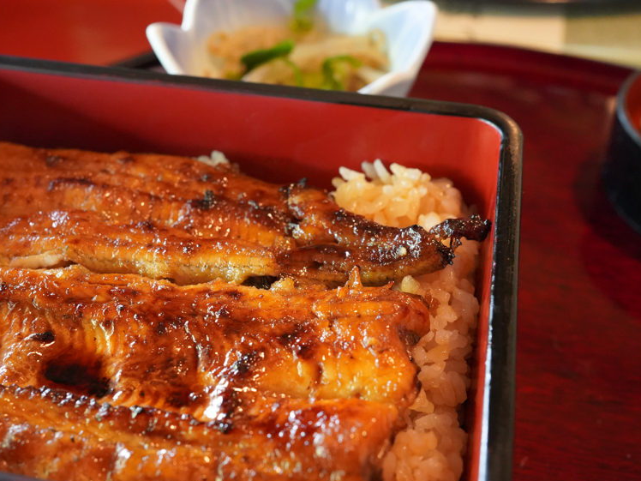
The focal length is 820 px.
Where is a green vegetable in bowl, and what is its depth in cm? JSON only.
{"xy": [266, 56], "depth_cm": 29.2}
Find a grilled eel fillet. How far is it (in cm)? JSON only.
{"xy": [128, 249], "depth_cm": 21.3}
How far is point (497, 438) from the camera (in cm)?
16.2
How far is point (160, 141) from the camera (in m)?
0.253
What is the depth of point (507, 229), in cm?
19.2
